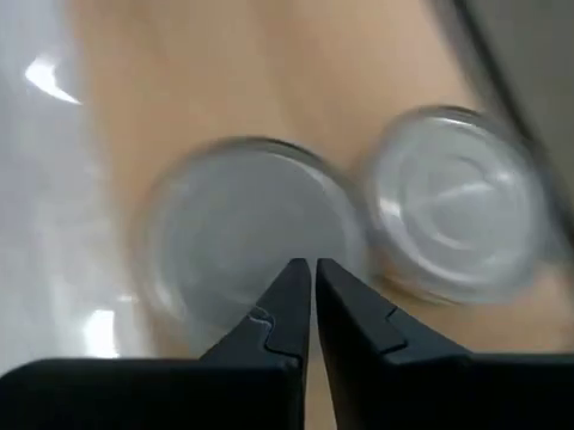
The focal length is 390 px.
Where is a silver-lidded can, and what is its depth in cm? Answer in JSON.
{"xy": [456, 198], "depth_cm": 16.2}
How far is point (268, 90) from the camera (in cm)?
19.8
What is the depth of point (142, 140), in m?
0.178
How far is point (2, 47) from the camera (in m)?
0.189
